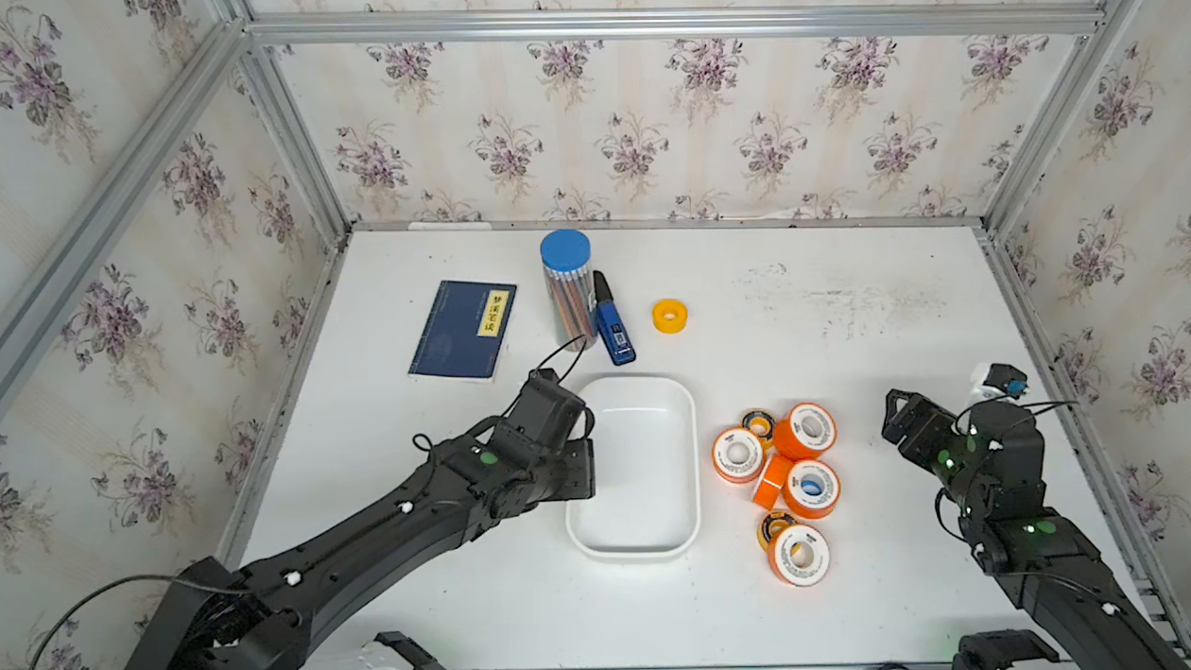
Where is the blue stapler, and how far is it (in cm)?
(616, 339), 103.0 cm
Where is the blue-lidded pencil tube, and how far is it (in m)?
(567, 253), 0.936 m
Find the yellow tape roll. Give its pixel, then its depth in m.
(669, 317), 1.100 m
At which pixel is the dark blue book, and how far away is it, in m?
(468, 321), 1.087 m
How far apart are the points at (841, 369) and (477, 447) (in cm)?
65.2
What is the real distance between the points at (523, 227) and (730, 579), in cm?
70.5
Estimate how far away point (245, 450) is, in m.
0.99
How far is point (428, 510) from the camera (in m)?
0.54
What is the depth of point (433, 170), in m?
1.19
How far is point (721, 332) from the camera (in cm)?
108.0
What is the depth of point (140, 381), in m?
0.79
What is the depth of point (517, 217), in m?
1.25
